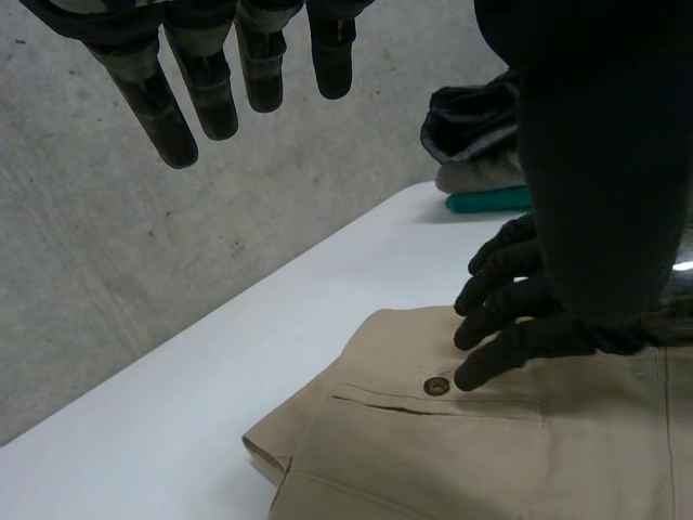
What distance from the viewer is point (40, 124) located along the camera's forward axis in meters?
0.531

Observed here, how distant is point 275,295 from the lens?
0.640 meters

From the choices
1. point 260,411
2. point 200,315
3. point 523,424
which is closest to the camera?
point 523,424

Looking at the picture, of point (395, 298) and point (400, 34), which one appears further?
point (400, 34)

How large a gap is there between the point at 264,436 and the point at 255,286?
1.397 ft

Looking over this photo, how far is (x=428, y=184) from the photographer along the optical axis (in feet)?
2.968

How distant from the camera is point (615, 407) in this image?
24.8cm

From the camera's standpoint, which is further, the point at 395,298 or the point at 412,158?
the point at 412,158

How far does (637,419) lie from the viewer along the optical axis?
238 millimetres

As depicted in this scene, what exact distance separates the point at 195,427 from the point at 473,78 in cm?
106.2

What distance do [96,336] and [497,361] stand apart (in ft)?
1.804

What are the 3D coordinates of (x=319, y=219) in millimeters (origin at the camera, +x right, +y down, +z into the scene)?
(-53, -85, 817)

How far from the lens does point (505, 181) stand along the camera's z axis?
55.9 cm

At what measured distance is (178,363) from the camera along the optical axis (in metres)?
0.546

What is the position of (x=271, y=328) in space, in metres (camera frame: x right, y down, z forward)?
(-0.096, 0.082, 0.534)

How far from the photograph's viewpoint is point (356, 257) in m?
0.659

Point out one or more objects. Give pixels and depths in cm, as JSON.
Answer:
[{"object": "cloth", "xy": [466, 456], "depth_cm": 24.5}]

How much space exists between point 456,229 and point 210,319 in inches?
15.49
